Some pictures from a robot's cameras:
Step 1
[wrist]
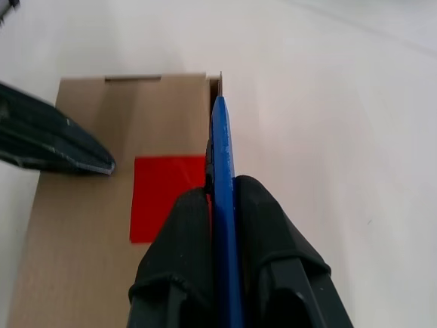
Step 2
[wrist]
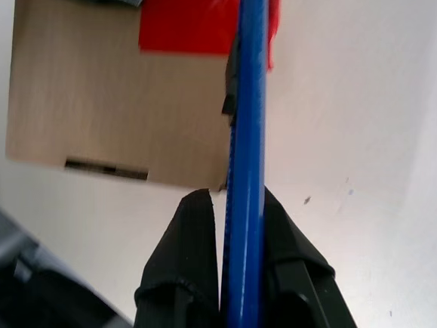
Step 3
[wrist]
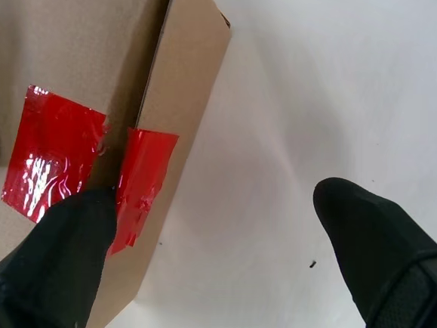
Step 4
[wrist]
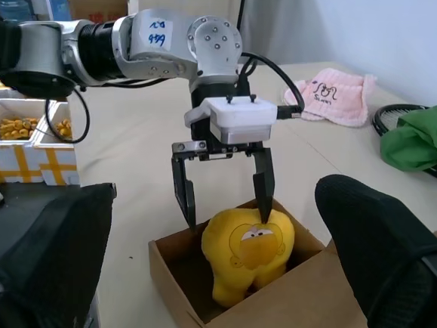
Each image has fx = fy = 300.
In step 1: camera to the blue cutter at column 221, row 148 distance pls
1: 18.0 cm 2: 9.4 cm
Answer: 2
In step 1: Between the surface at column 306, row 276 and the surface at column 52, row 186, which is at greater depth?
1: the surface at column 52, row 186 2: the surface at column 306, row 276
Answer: 1
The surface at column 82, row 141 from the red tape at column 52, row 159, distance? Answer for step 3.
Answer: 1.3 cm
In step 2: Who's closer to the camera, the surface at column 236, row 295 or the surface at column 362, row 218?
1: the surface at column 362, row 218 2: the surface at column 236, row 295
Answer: 2
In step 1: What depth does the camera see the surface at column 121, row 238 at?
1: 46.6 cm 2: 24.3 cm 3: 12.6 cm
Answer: 3
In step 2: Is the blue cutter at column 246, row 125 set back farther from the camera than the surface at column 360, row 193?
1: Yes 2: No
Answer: 2
